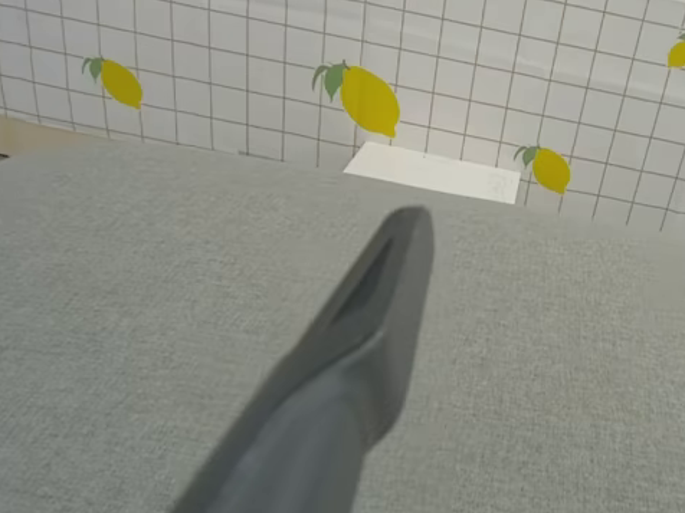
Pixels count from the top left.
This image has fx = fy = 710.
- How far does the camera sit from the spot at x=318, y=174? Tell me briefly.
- Around 18.6 inches.
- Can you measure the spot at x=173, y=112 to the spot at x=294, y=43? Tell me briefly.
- roughly 8.7 inches
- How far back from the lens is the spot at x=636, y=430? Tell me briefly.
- Approximately 10.6 inches.
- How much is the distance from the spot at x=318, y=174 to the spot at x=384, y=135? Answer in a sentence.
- It comes to 20.7 inches.
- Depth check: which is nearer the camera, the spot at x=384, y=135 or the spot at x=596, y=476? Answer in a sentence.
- The spot at x=596, y=476 is in front.
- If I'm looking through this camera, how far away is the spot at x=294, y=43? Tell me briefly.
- 37.3 inches.
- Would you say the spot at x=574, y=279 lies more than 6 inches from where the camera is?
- yes
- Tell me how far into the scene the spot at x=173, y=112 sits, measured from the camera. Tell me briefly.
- Somewhere near 42.1 inches.
